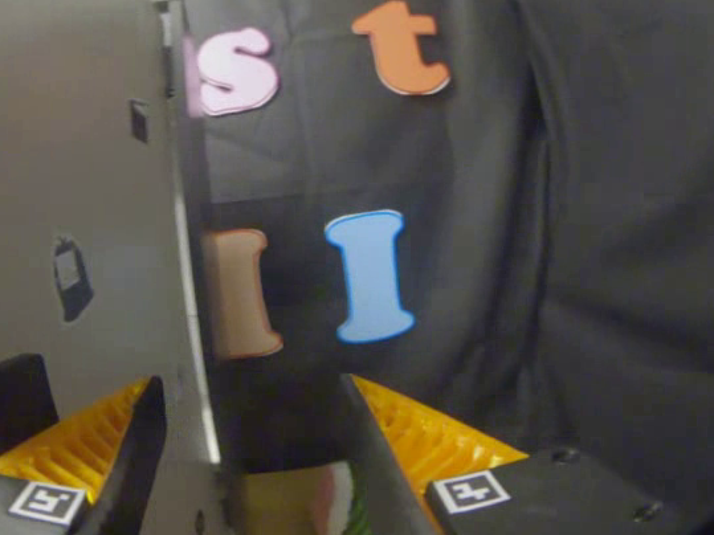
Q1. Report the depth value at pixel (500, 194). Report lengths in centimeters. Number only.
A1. 81.0

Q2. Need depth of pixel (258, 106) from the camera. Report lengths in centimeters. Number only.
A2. 83.0

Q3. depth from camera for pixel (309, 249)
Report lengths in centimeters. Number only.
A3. 85.9

